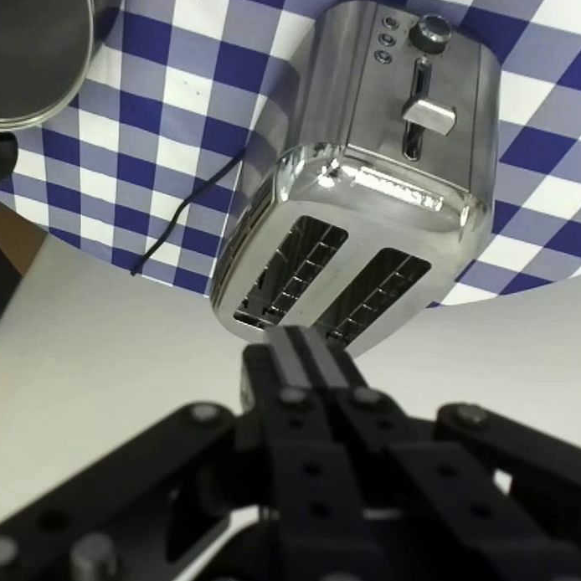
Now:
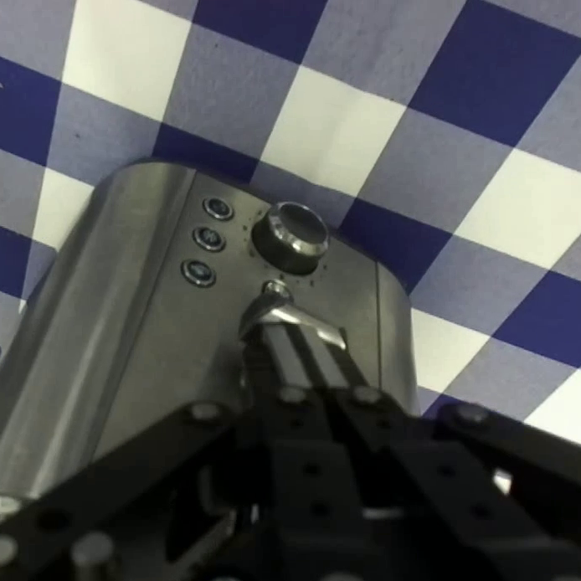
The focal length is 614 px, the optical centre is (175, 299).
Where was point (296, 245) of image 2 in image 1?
[433, 37]
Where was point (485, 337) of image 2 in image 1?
[552, 85]
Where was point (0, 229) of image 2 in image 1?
[250, 51]
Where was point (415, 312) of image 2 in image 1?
[504, 73]
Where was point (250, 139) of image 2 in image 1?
out of view
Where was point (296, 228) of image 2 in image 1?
[434, 28]
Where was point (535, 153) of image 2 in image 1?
out of view
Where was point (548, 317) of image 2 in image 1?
out of view
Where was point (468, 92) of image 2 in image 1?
out of view
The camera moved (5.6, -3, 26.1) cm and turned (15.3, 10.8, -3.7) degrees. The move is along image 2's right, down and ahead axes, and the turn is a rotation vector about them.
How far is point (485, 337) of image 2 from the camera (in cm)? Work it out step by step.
Match in image 1: (552, 85)
Lens distortion: small
Without the rotation = (552, 85) rotated by (-15.3, -10.8, 3.7) degrees = (400, 286)
Shift in x = 400 − 485 = -85 px
Pixels from centre = 400 − 175 = 225 px
Depth = (focal length × move right − pixels from centre × move ahead) / shift = (614 × 5.6 − 225 × 26.1) / (-85) = (3438.4 − 5872.5) / (-85) = -2434.1 / (-85) = 28.6 cm
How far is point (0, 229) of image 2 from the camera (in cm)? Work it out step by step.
Match in image 1: (250, 51)
Lens distortion: small
Without the rotation = (250, 51) rotated by (-15.3, -10.8, 3.7) degrees = (142, 229)
Shift in x = 142 − 0 = 142 px
Pixels from centre = 142 − 175 = -33 px
Depth = (focal length × move right − pixels from centre × move ahead) / shift = (614 × 5.6 − (-33) × 26.1) / 142 = (3438.4 − (-861.3)) / 142 = 4299.7 / 142 = 30.3 cm
